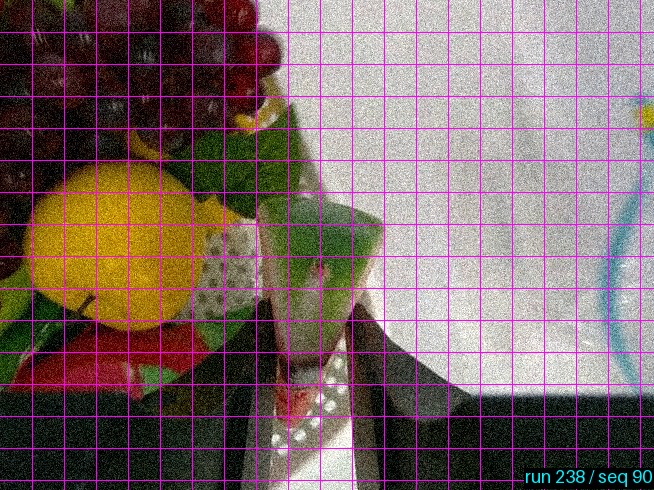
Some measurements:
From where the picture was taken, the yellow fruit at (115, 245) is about nineteen centimetres away.
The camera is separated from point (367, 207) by thirty-five centimetres.
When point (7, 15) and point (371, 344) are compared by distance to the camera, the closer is point (371, 344).
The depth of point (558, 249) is forty-two centimetres.
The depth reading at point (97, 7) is sixteen centimetres.
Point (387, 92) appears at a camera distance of thirty-six centimetres.
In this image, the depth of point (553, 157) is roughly forty-two centimetres.
